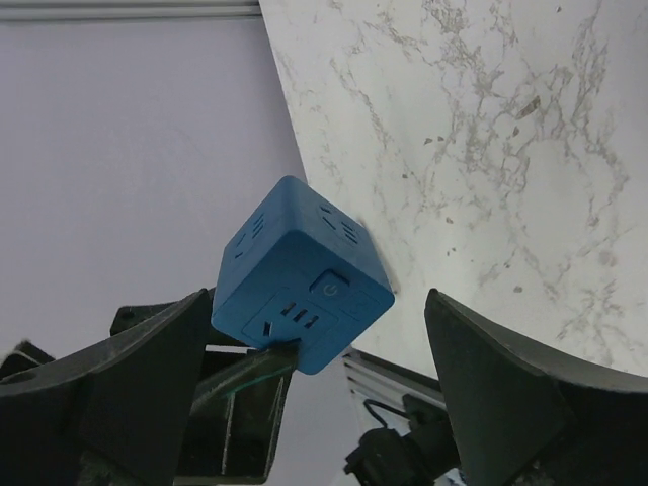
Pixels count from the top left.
(1) Which side of the fingers is the blue block on, and how far over?
Solution: Left 0.006 m
(2) The blue block — how far ahead of the fingertips along the approach axis?
Solution: 0.010 m
